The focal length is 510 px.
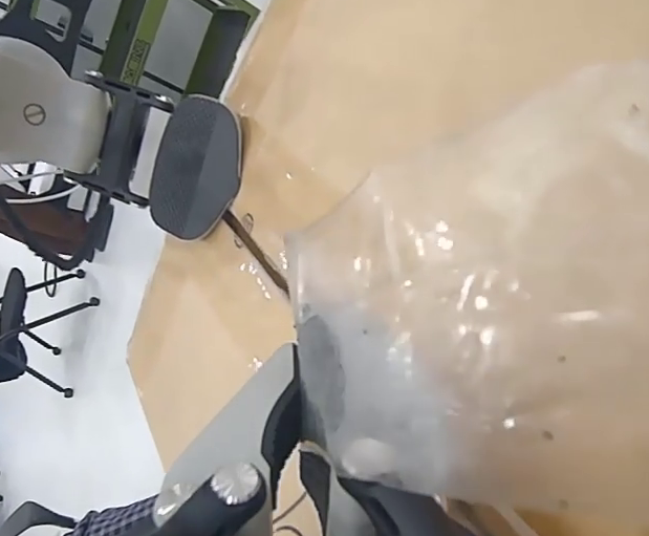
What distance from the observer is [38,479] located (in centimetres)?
274.5

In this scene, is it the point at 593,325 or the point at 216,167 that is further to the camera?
the point at 216,167

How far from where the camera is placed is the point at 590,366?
9.3cm

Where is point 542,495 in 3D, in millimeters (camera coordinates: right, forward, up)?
(42, 91, -44)

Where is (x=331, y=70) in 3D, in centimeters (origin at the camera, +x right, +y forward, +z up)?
(0.2, 18.2, 6.8)

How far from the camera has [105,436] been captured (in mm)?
2191

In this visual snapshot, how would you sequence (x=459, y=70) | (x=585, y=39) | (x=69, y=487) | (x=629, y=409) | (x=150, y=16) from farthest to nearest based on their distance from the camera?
(x=69, y=487)
(x=150, y=16)
(x=459, y=70)
(x=585, y=39)
(x=629, y=409)

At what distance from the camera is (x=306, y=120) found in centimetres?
18.8

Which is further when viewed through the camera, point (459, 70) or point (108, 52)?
point (108, 52)

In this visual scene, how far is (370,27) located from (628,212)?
0.108 m

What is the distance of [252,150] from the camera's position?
21.3cm

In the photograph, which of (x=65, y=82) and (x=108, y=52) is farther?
(x=108, y=52)

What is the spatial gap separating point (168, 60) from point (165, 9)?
0.510 ft

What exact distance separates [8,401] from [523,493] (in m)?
4.238

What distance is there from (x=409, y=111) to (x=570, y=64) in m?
0.046

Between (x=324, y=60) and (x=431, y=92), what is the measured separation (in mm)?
58

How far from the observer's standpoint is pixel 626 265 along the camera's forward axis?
96mm

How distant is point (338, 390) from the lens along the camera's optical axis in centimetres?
9.8

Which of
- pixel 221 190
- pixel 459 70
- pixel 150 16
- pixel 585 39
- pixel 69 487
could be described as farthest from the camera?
pixel 69 487

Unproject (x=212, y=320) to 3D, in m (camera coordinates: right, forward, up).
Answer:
(-0.050, 0.215, -0.023)

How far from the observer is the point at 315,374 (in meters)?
0.103

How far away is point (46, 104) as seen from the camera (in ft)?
0.702

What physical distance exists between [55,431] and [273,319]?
308.9 cm
